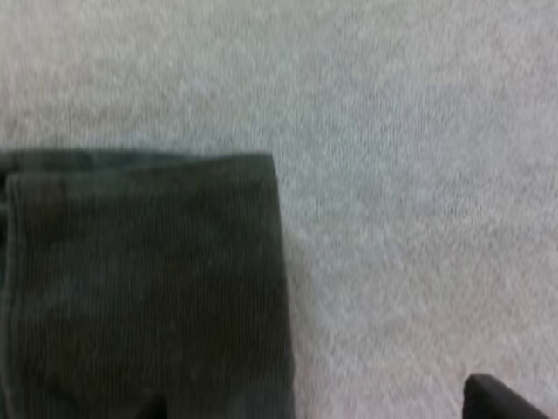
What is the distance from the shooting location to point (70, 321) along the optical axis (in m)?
0.193

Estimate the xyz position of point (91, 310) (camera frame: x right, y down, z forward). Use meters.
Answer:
(-0.073, 0.033, 0.197)

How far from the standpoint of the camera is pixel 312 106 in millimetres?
293

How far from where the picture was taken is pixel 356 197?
0.935 ft

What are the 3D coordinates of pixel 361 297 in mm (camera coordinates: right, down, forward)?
(37, 40, 275)

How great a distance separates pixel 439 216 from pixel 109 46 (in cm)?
19.8

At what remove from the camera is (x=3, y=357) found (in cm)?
19.3

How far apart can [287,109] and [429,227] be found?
3.94 inches

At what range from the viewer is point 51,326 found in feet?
0.629

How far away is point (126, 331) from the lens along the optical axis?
0.197m

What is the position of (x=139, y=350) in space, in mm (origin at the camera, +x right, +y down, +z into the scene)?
(-56, 48, 197)

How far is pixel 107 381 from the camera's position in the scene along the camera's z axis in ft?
0.633

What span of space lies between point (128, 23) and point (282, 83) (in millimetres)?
87

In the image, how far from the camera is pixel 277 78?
0.291 meters

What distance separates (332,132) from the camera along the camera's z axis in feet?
0.959

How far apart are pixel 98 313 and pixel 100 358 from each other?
1.6 cm
